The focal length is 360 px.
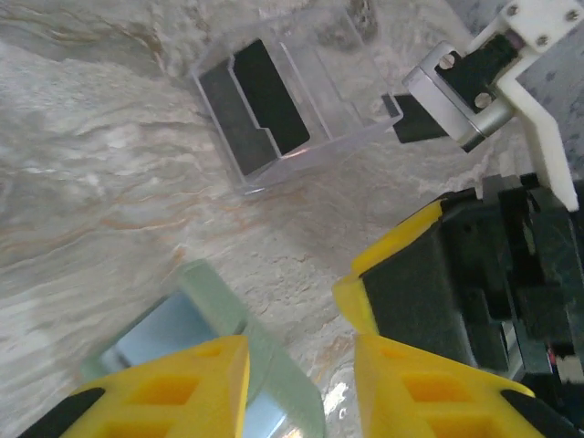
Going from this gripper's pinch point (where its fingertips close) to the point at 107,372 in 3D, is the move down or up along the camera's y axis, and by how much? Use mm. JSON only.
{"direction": "down", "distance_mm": 49}

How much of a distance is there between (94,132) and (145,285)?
0.107 meters

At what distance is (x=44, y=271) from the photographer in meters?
0.197

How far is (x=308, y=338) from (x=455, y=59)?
18.7 cm

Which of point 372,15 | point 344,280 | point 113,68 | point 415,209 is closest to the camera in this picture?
point 344,280

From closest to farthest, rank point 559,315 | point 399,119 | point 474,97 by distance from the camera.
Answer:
point 559,315 → point 474,97 → point 399,119

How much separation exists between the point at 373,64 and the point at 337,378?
0.298m

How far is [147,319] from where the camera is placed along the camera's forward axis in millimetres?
208

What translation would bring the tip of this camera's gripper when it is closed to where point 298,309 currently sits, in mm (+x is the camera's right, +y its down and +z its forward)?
(0, 27, 155)

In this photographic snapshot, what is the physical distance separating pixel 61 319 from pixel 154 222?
7.4 cm

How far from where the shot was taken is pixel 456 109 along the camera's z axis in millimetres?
135

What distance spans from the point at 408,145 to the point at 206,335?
0.823 feet

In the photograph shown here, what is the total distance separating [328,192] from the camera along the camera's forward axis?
0.951 ft

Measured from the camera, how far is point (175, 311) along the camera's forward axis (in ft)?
0.701

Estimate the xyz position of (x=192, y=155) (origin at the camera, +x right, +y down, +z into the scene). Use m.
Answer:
(-0.074, -0.046, 0.255)

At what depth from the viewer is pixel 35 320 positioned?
7.42 inches

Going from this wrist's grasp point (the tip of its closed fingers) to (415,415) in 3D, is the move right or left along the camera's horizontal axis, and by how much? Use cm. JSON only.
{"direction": "right", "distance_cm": 1.7}

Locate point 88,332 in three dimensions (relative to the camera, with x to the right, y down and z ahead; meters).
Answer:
(-0.115, 0.063, 0.196)

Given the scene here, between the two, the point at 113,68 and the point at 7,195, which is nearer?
the point at 7,195

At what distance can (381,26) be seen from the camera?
39.2 cm

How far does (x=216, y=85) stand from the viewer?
0.259m

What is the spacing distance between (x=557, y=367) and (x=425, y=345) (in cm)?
4.3

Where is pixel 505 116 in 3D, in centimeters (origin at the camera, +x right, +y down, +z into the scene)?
(7.7, -3.8, 13.0)

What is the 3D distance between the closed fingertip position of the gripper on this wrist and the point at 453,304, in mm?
70

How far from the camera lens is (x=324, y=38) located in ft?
1.144

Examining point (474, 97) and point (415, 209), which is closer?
point (474, 97)

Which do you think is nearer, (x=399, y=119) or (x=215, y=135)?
(x=215, y=135)
